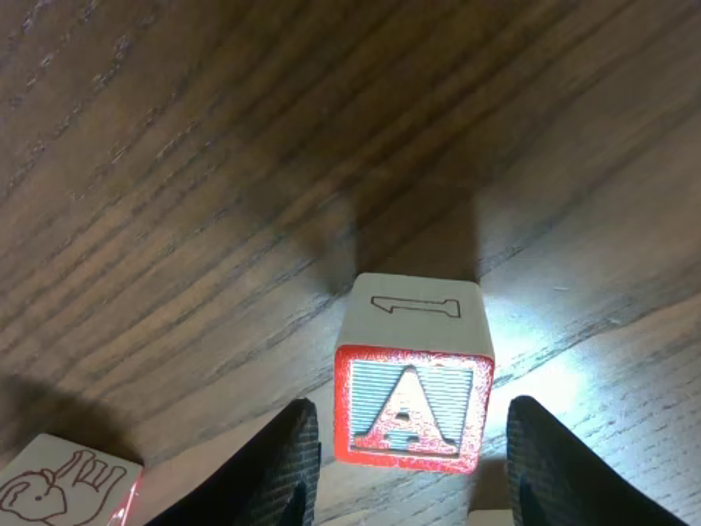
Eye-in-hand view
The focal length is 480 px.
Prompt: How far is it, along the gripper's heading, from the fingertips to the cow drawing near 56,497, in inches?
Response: 0.6

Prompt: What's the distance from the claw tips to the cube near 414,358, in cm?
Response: 1.9

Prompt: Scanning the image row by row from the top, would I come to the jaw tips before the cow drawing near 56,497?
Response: yes

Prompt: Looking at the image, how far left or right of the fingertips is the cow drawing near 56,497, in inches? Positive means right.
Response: -3.6

